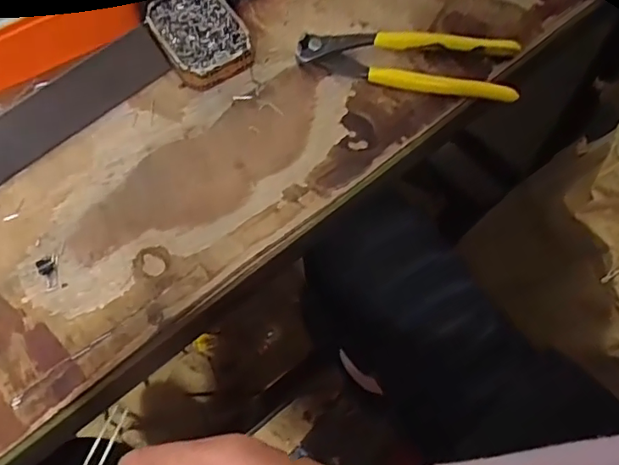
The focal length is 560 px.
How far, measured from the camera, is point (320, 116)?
412 mm

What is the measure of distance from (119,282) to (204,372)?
69.4 cm

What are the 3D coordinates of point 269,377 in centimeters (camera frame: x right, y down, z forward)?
(-7.8, 27.9, 107.2)

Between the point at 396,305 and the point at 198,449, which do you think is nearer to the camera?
the point at 198,449

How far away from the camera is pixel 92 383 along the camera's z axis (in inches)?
13.29

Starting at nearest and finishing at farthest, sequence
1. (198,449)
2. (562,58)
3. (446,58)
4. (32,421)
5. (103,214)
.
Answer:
(198,449) < (32,421) < (103,214) < (446,58) < (562,58)

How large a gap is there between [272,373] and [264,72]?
75.4 cm

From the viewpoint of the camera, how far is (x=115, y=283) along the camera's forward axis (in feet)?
1.192

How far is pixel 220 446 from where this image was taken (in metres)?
0.241

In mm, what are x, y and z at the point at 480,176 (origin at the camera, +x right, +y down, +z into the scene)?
(305, -99, 992)

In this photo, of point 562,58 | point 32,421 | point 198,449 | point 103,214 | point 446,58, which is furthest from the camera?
point 562,58

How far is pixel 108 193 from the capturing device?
39.1 centimetres

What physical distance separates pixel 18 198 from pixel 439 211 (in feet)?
2.890

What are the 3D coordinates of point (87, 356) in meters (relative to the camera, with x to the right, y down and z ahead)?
(-0.136, 0.076, 0.342)

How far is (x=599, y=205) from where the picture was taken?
45.8cm

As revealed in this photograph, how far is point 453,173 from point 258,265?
784mm

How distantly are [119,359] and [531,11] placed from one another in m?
0.401

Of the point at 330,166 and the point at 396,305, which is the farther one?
the point at 396,305

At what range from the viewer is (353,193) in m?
0.392

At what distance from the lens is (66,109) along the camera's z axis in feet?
1.391

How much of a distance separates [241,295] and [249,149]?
2.298ft

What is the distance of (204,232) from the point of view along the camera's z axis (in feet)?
1.236

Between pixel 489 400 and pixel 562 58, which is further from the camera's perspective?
pixel 562 58
